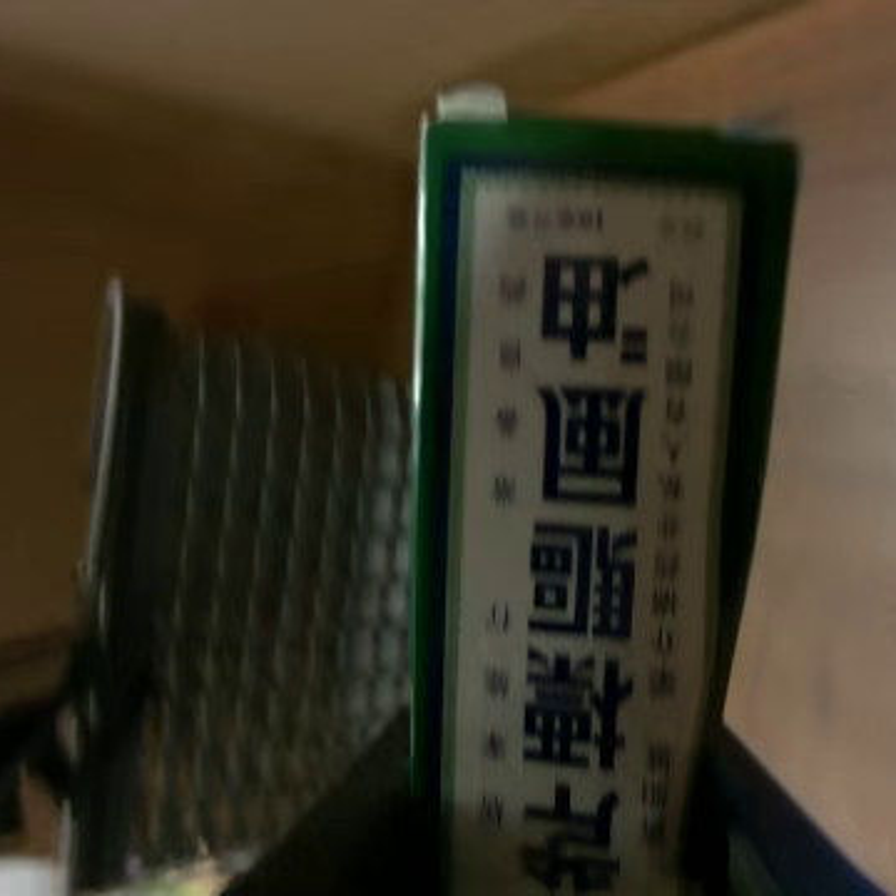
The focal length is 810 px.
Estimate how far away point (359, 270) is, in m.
0.926
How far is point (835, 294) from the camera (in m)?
0.376
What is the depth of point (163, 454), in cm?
48.4
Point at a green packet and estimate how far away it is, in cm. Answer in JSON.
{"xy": [603, 227], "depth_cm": 6.8}
